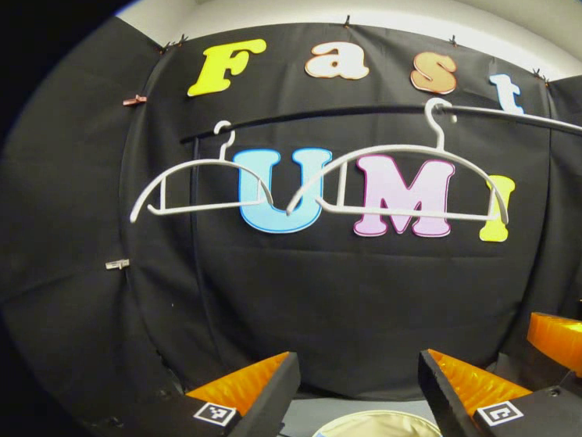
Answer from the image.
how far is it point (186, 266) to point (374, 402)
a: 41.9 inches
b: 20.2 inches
a
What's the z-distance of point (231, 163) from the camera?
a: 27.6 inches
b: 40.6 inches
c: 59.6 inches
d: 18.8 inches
d
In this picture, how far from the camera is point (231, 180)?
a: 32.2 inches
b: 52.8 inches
a
